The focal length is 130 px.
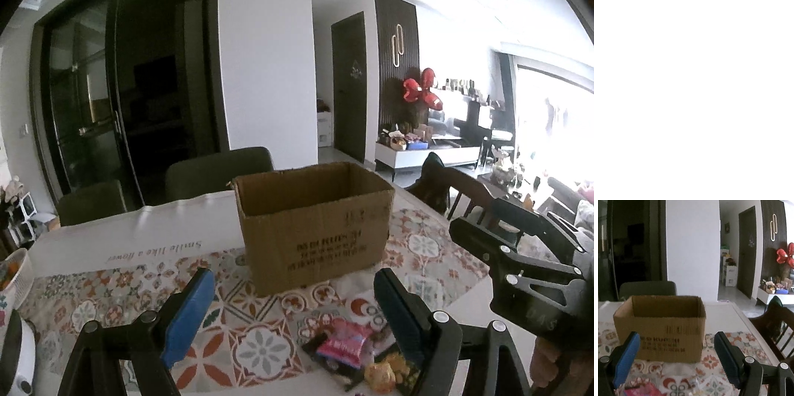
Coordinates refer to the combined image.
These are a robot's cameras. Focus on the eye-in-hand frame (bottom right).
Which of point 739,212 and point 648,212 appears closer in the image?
point 648,212

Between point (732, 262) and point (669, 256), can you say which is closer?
point (669, 256)

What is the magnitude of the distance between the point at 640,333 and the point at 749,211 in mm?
3263

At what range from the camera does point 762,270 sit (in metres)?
2.33

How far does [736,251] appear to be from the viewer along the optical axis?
136.04 inches

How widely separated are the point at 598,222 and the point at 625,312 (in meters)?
1.73

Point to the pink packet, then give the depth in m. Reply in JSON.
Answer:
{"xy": [643, 395], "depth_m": 0.209}

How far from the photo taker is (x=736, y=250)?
3.48 m

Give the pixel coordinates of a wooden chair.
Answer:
(781,331)

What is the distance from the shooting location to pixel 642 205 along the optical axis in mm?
1270

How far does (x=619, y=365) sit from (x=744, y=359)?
7.6 cm

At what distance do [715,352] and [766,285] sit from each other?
7.165ft

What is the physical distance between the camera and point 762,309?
235.9 centimetres

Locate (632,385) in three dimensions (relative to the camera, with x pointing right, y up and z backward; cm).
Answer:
(-15.0, -22.2, -24.8)

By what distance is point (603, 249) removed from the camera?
1.34 meters

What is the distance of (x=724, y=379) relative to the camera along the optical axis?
294mm

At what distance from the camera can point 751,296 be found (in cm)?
282.3

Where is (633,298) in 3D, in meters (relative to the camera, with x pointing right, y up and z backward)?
(-0.208, -0.003, -0.408)

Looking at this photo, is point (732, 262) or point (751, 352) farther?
point (732, 262)
